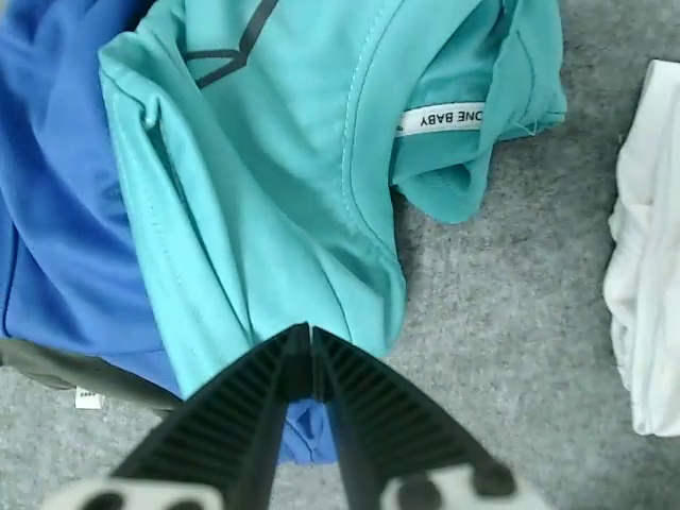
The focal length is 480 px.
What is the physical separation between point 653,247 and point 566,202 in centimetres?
3.7

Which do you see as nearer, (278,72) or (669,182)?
(278,72)

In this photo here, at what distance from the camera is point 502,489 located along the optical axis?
7.3 centimetres

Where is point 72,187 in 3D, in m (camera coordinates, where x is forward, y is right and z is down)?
(0.158, -0.087, -0.022)

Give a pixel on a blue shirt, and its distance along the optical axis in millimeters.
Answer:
(53, 213), 161 millimeters

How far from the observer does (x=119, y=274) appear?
0.528 feet

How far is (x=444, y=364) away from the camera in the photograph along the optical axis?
225 mm

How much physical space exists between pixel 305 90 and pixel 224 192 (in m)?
0.045

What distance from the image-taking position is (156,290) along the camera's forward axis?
0.491ft

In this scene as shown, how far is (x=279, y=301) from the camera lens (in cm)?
16.4

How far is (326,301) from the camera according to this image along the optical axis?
0.559 ft

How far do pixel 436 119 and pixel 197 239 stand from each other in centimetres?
10.1

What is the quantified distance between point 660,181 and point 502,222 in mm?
60

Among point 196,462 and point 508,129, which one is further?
point 508,129

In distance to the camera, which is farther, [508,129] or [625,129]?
[625,129]

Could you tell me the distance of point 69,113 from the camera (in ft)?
0.479

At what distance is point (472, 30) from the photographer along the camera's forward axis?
0.164 metres

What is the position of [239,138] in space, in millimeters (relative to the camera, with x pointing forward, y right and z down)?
(148, -30, -36)
